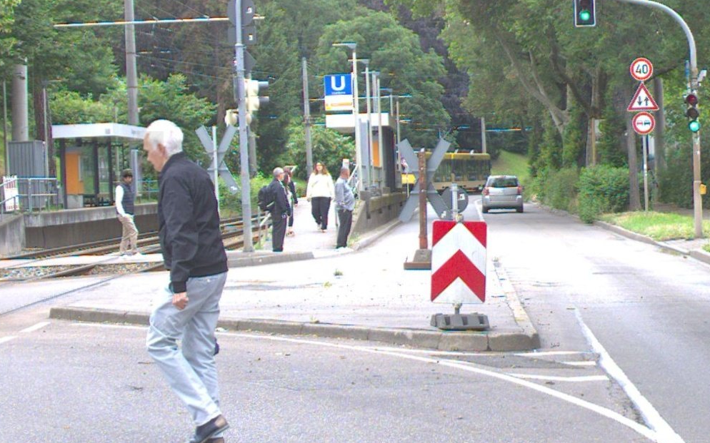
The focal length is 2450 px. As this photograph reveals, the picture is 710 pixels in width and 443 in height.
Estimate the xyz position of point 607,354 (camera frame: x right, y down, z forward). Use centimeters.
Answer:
(219, 115, 2119)

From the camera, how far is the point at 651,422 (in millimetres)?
15288

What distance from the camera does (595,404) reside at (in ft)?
53.8

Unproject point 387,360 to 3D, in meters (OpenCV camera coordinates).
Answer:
(0.26, 1.13, 19.91)

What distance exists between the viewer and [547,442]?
14.0 meters

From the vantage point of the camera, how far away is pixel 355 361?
1988 centimetres

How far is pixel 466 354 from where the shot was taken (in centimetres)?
2110

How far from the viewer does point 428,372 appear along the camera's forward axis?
18.9 meters

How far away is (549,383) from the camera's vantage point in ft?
58.8

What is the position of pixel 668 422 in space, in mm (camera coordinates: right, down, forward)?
(1974, 1263, 15388)

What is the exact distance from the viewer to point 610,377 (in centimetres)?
1877

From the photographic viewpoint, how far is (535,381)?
1823 cm
